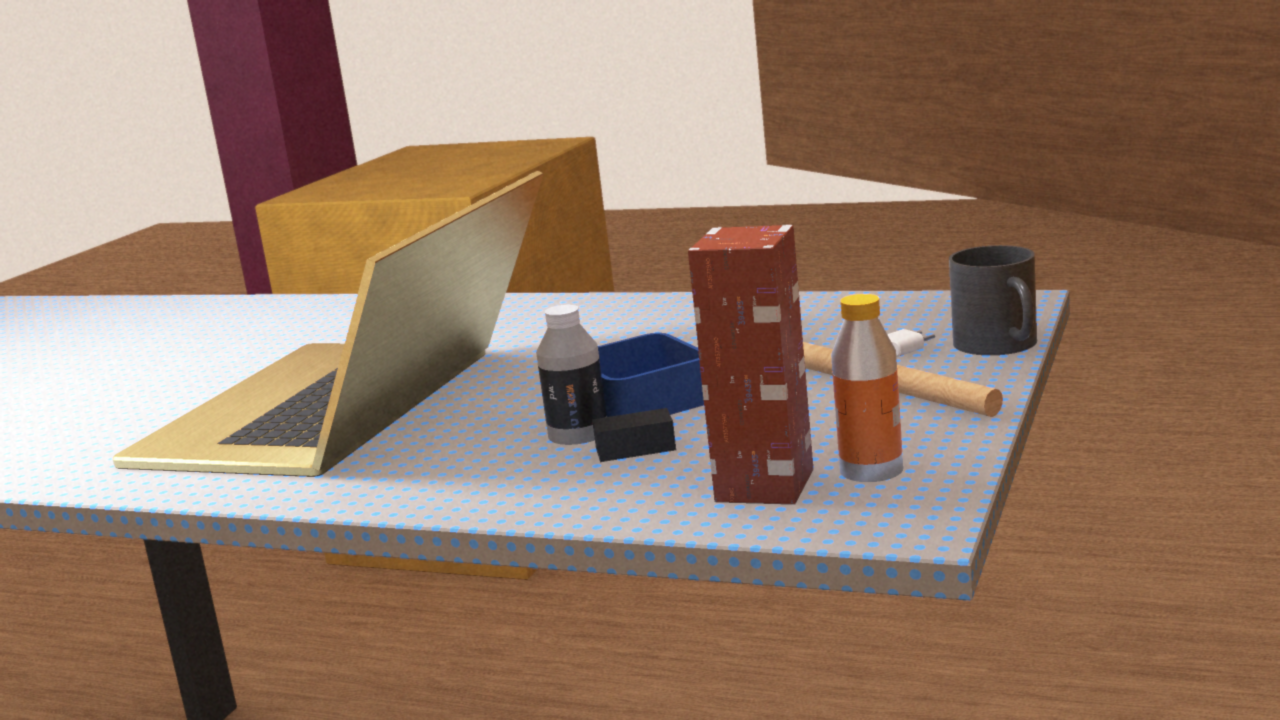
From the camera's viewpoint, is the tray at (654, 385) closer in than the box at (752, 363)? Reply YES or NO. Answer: NO
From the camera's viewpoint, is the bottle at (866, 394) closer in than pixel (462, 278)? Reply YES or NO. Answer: YES
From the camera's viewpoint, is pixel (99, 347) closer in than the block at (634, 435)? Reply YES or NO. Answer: NO
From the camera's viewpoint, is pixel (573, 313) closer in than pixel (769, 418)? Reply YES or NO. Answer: NO
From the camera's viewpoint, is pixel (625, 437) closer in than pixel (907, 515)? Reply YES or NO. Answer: NO
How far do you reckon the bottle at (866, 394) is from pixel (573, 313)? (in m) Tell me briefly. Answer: Just about 0.29 m.
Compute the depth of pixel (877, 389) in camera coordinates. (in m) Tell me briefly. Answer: Close to 1.12 m.
